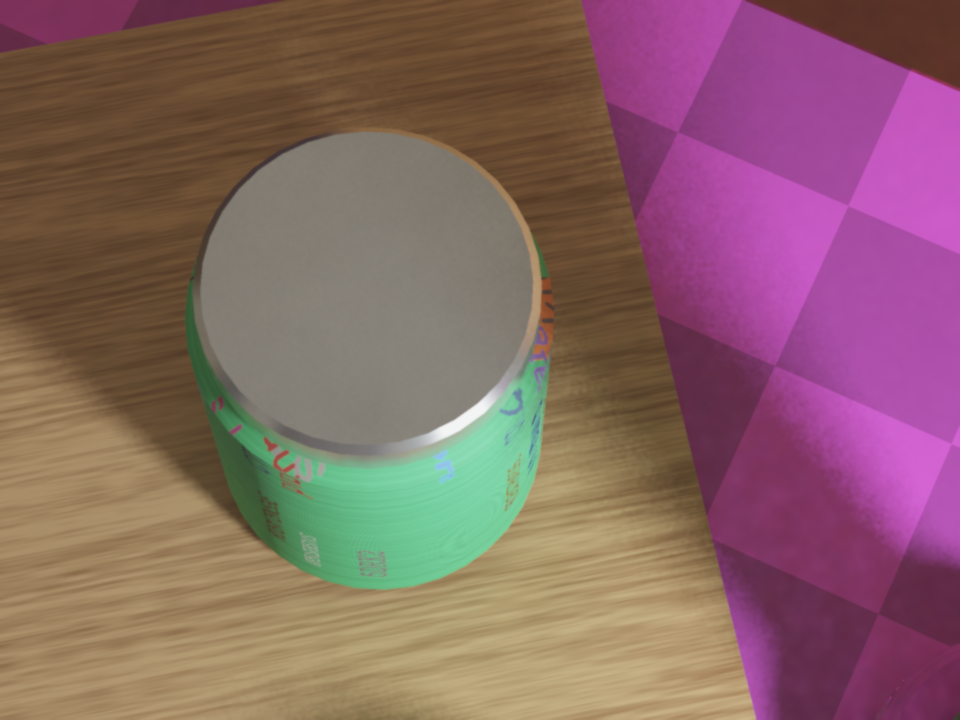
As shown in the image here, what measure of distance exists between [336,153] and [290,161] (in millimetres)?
11

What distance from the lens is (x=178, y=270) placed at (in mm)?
747

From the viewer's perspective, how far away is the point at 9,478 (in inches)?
28.63

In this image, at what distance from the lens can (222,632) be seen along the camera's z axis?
71.4 centimetres

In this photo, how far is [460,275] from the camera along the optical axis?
24.14 inches

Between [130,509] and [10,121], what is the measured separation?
0.122 metres

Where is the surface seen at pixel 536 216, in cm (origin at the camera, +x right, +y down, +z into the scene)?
(1.6, -4.1, 75.3)

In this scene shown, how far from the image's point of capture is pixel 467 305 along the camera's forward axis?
2.004 feet

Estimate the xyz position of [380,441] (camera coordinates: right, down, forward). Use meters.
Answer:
(-0.023, 0.019, 0.600)

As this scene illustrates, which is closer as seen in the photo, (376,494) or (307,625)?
(376,494)

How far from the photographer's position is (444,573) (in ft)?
2.331

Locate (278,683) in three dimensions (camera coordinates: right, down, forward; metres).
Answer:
(-0.054, 0.087, 0.710)

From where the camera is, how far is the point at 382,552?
673 mm

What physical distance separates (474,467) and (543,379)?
0.090 ft

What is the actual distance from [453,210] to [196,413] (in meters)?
0.145

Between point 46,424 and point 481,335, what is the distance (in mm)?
175

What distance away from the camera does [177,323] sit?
74.2 cm

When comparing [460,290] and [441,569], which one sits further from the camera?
[441,569]

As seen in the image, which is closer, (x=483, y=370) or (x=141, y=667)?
(x=483, y=370)

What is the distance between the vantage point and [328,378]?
0.605 metres

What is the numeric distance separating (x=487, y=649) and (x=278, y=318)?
0.475 ft
